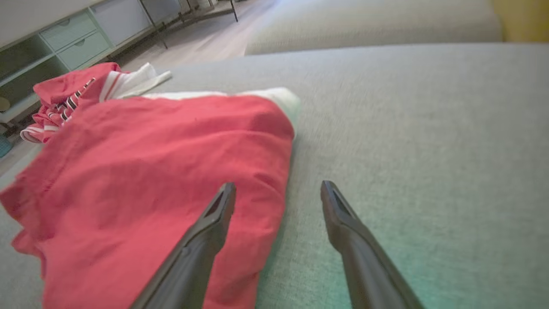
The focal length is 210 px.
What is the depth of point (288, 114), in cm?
15.3
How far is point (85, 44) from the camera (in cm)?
162.5
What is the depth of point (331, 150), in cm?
16.3
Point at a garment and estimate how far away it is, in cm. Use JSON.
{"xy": [105, 200], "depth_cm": 11.9}
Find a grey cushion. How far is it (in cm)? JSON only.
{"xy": [307, 24], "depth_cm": 47.8}
